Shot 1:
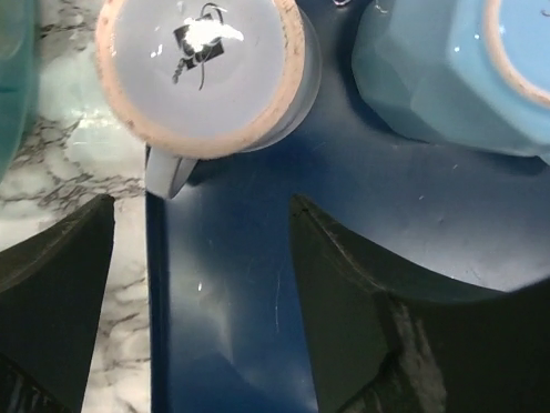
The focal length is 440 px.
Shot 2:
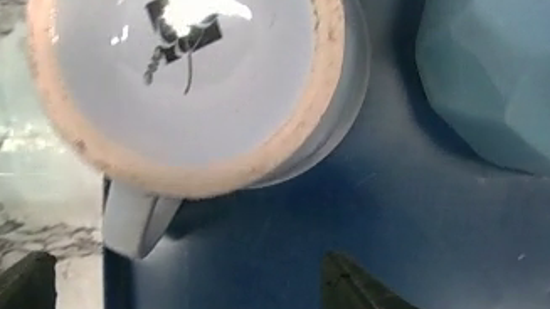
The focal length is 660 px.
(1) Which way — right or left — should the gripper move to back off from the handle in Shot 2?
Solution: right
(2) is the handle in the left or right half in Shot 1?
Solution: left
